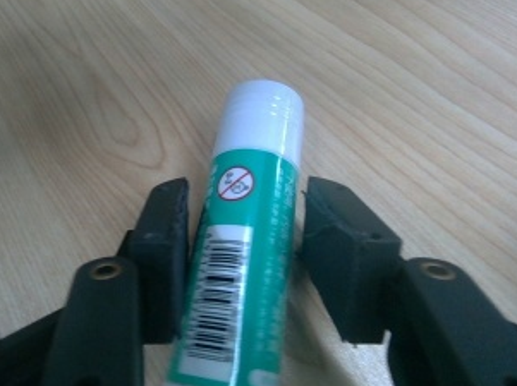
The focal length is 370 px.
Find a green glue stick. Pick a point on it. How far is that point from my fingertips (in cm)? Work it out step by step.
Where the fingertips would meet: at (245, 208), depth ≈ 11.2 cm
Green glue stick: at (260, 120), depth ≈ 9.3 cm
Forward = object depth - fingertip depth = 9.3 - 11.2 = -1.9 cm
Right of the fingertips ≈ 0.2 cm
Down from the fingertips ≈ -2.3 cm
Straight-line distance = sqrt(forward^2 + right^2 + down^2) = sqrt((-1.9)^2 + 0.2^2 + (-2.3)^2) = 3.0 cm
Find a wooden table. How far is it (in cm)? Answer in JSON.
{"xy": [456, 84], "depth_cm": 13.8}
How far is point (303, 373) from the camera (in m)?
0.093
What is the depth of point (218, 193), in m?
0.085
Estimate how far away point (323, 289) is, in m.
0.080
